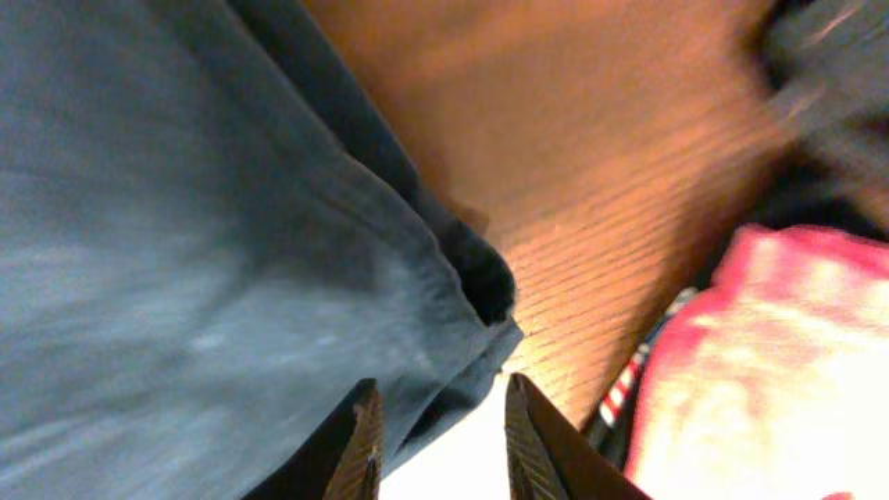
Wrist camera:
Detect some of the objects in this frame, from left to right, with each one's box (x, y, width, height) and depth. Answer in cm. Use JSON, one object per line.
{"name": "dark gray cloth", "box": [0, 0, 521, 499], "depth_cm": 11.9}
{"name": "black fabric item", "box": [585, 167, 303, 302], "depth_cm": 13.5}
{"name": "black fabric item", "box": [585, 288, 114, 181], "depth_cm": 15.3}
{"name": "red cloth", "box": [626, 226, 263, 274], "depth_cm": 12.9}
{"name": "dark gray cloth", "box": [764, 0, 125, 183], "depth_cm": 12.2}

